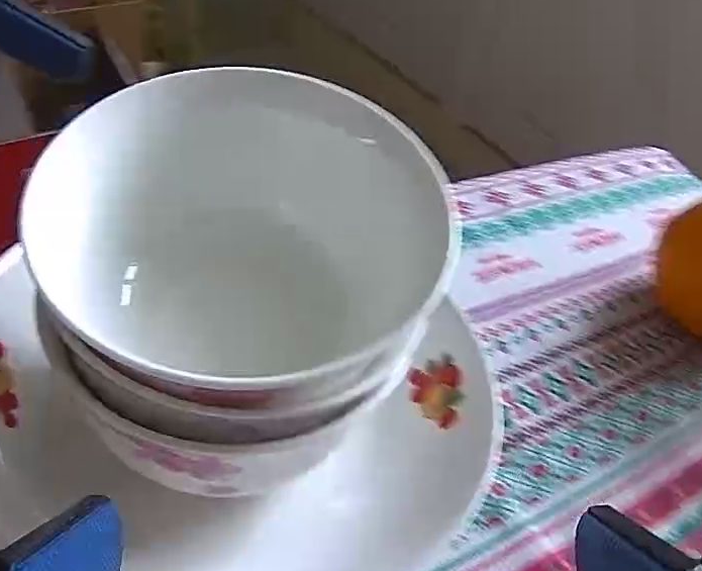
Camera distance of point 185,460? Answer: 183 millimetres.
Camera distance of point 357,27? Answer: 1606 millimetres.
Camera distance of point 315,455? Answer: 197 millimetres.
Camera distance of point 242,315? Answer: 220 millimetres.
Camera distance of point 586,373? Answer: 335 millimetres.
